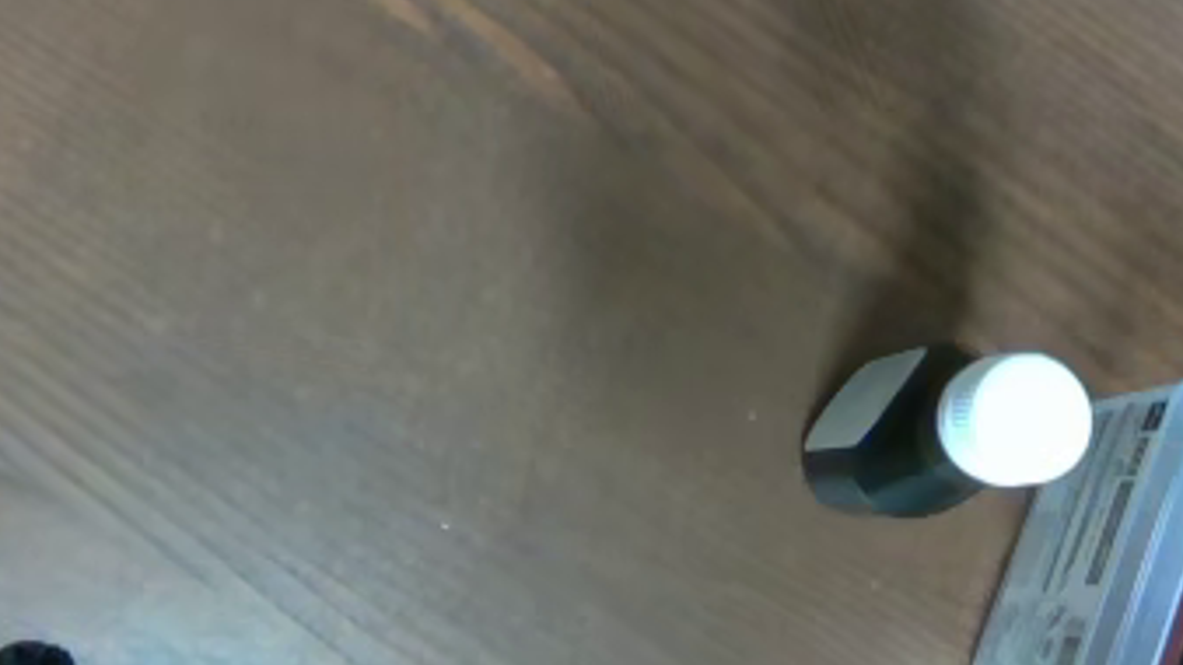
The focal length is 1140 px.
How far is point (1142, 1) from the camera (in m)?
0.408
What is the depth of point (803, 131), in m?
0.383
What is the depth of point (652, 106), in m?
0.377
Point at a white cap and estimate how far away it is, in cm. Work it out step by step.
Pixel: (1016, 400)
Opposite edges: (936, 420), (1090, 420)
Size in the image = 1090 - 936 = 154 px
Real size ~ 3.4 cm
Depth = focal length * real size / size in the image = 1140 * 3.4 / 154 = 25.2 cm
